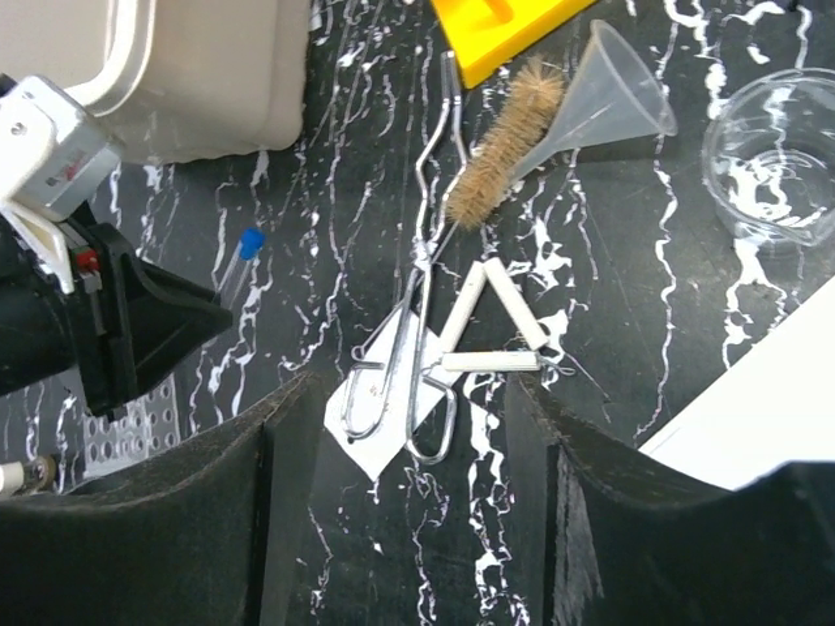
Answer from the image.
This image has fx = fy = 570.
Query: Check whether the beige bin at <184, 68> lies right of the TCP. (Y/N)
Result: N
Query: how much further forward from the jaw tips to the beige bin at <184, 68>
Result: 19.7 cm
